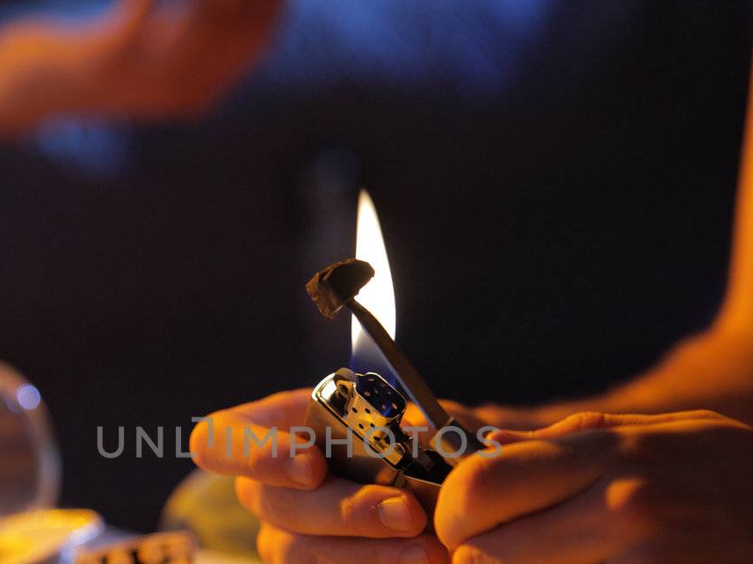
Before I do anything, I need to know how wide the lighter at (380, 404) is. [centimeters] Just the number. 3.9
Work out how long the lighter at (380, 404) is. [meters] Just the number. 0.084
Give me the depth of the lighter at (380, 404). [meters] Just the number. 0.655
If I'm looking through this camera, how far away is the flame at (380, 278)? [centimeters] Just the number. 67.8
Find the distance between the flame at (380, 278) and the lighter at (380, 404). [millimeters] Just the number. 48
